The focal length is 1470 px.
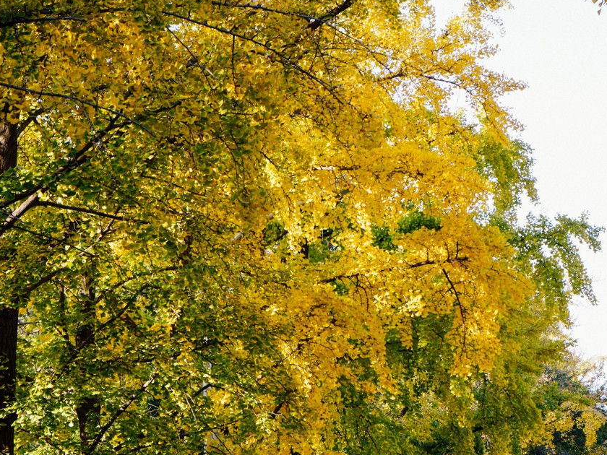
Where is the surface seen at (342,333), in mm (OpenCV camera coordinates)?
(462, 1243, 17251)

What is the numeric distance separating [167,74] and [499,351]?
8.25 metres

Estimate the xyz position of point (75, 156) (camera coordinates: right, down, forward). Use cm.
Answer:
(-195, -60, 1280)

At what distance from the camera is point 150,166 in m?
12.2

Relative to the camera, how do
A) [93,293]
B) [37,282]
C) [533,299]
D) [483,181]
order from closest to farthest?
[37,282] < [93,293] < [483,181] < [533,299]

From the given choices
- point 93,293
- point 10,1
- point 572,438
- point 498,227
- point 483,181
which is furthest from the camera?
point 572,438

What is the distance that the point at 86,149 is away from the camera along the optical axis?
1265 cm

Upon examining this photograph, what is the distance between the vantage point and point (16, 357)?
1459 cm

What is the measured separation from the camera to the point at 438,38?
64.0 feet

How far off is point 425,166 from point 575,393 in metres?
23.5

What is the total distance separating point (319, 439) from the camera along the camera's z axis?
17.4 m

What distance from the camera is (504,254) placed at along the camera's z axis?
61.4 ft

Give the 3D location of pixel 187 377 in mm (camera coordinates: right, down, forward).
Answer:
(-1118, 1447, 14214)

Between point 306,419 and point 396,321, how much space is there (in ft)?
8.22

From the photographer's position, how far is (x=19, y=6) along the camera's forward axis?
1091 cm

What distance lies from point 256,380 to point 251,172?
2.99 metres

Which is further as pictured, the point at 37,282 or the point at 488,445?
the point at 488,445

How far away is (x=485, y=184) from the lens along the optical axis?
60.1 ft

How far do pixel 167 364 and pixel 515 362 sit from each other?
1161 centimetres

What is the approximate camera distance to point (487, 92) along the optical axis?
19.7 metres

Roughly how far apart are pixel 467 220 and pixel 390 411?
22.7 feet

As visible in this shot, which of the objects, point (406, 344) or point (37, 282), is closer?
point (37, 282)

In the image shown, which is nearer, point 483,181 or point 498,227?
point 483,181
